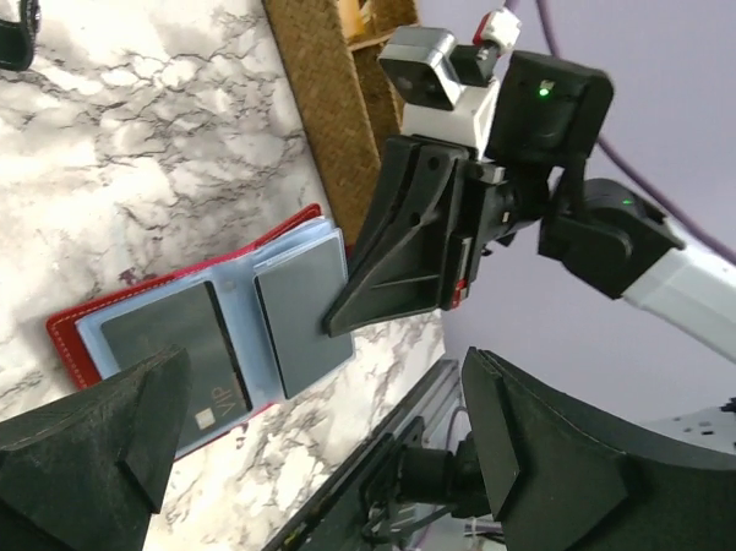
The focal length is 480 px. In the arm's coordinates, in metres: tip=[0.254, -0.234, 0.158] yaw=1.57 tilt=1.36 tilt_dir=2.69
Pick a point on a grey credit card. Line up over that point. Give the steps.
Grey credit card: at (185, 318)
Going straight down, the gripper lands at: (39, 371)
Gap right in the image: about 0.039 m
Gap up in the image: about 0.025 m
Image right, in the arm's axes = (cos(yaw), sin(yaw)) = (cos(1.57), sin(1.57)) = (0.001, 1.000)
Image up, in the arm's axes = (-sin(yaw), cos(yaw)) = (-1.000, 0.001)
Move = gap right * image right + gap up * image up = 0.039 * (0.001, 1.000) + 0.025 * (-1.000, 0.001) = (-0.025, 0.039) m
New position = tip + move = (0.254, -0.234) + (-0.025, 0.039) = (0.229, -0.195) m
Distance to move = sqrt((-0.025)^2 + 0.039^2) = 0.046 m
Already lined up (within 0.02 m)? 0.046 >= 0.02, so no
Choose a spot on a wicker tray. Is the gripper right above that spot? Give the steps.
Wicker tray: at (348, 103)
Going straight down, the gripper lands at: (39, 371)
Gap right in the image: about 0.196 m
Gap up in the image: about 0.231 m
Image right, in the arm's axes = (cos(yaw), sin(yaw)) = (cos(1.57), sin(1.57)) = (0.001, 1.000)
Image up, in the arm's axes = (-sin(yaw), cos(yaw)) = (-1.000, 0.001)
Move = gap right * image right + gap up * image up = 0.196 * (0.001, 1.000) + 0.231 * (-1.000, 0.001) = (-0.231, 0.196) m
New position = tip + move = (0.254, -0.234) + (-0.231, 0.196) = (0.023, -0.038) m
Distance to move = sqrt((-0.231)^2 + 0.196^2) = 0.303 m
Lined up (within 0.02 m)? 0.303 >= 0.02, so no
